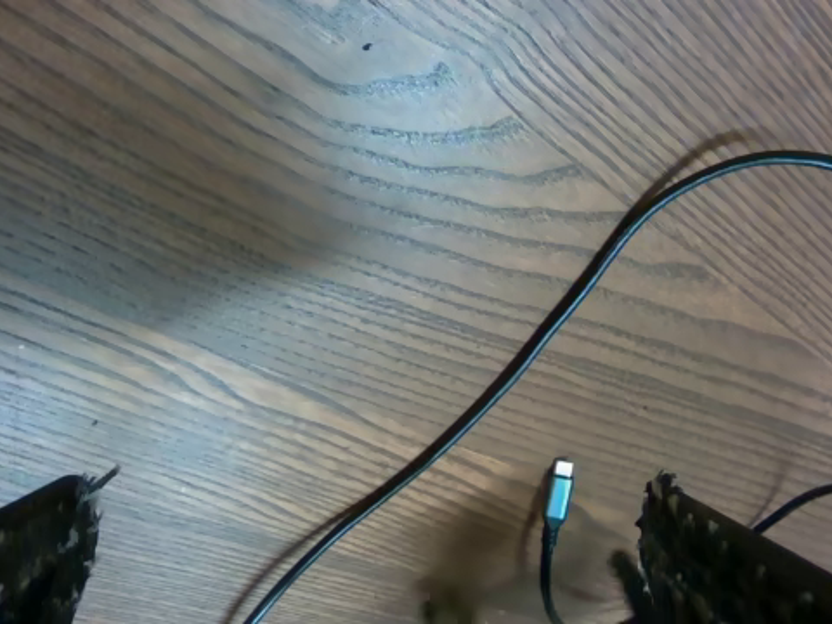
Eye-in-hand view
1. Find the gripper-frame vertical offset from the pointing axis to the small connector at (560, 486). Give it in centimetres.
12.3 down
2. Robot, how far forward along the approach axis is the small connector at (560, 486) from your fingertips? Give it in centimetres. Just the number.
13.7
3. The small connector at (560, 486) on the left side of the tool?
No
